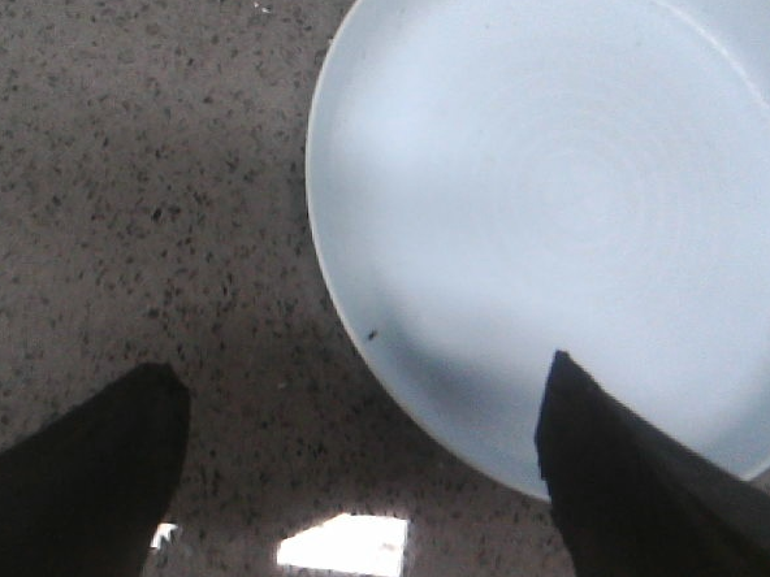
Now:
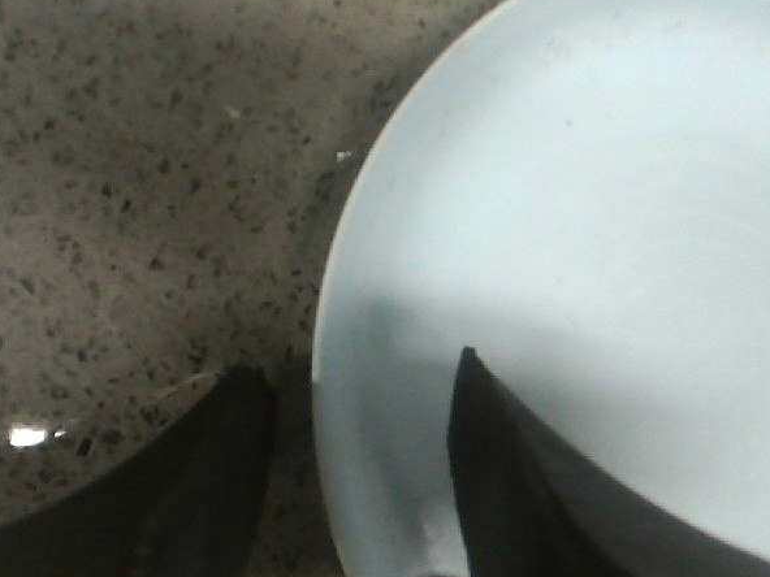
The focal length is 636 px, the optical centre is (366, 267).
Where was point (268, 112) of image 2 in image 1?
[283, 12]
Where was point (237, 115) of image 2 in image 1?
[263, 13]
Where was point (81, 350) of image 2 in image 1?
[156, 151]
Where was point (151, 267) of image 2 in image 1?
[203, 104]
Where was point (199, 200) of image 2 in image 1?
[236, 65]
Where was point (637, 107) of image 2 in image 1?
[539, 22]
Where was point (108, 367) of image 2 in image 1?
[173, 164]
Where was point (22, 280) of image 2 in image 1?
[121, 105]
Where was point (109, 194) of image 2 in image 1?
[178, 56]
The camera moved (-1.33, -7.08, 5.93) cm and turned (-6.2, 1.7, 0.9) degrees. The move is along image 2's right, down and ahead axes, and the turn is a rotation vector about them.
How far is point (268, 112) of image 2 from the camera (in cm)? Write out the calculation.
In image 1: (283, 12)
Lens distortion: small
Corrected for the turn = (283, 12) rotated by (6.2, -1.7, -0.9) degrees = (254, -72)
Disparity in y = -72 - 112 = -184 px
Pixels from centre = -72 - 267 = -339 px
Depth = (focal length · move down - pixels from centre · move ahead) / disparity = (636 · (-7.08) - (-339) · 5.93) / (-184) = (-4502.88 - (-2010.27)) / (-184) = -2492.61 / (-184) = 13.5 cm
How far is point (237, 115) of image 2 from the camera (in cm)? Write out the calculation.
In image 1: (263, 13)
Lens distortion: small
Corrected for the turn = (263, 13) rotated by (6.2, -1.7, -0.9) degrees = (233, -71)
Disparity in y = -71 - 115 = -186 px
Pixels from centre = -71 - 267 = -338 px
Depth = (focal length · move down - pixels from centre · move ahead) / disparity = (636 · (-7.08) - (-338) · 5.93) / (-186) = (-4502.88 - (-2004.34)) / (-186) = -2498.54 / (-186) = 13.4 cm
